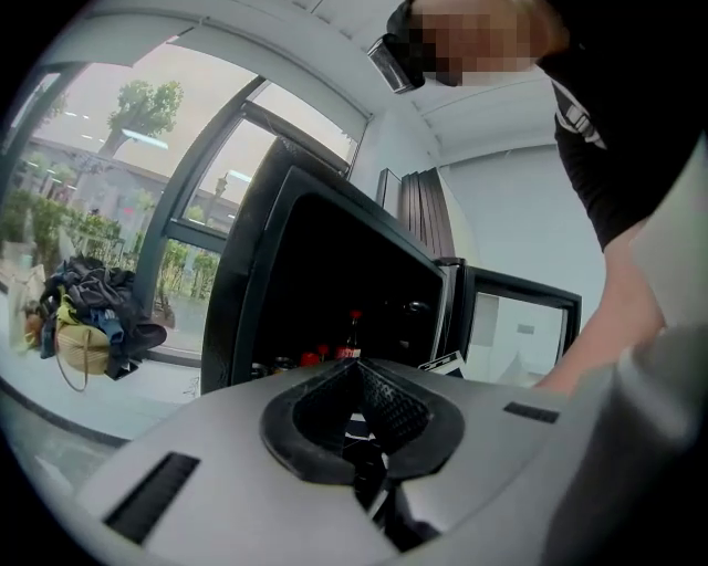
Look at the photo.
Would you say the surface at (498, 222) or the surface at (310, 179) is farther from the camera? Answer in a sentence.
Given the surface at (498, 222) and the surface at (310, 179), the farther one from the lens is the surface at (498, 222).
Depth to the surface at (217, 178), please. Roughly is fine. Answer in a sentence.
In this image, the depth of the surface at (217, 178) is roughly 66 centimetres.
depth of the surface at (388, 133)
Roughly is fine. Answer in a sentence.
The depth of the surface at (388, 133) is 108 centimetres.
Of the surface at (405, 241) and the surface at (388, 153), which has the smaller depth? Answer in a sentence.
Of the surface at (405, 241) and the surface at (388, 153), the lower depth value goes to the surface at (405, 241).
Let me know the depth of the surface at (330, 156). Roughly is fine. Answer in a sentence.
The scene depth at the surface at (330, 156) is 108 centimetres.
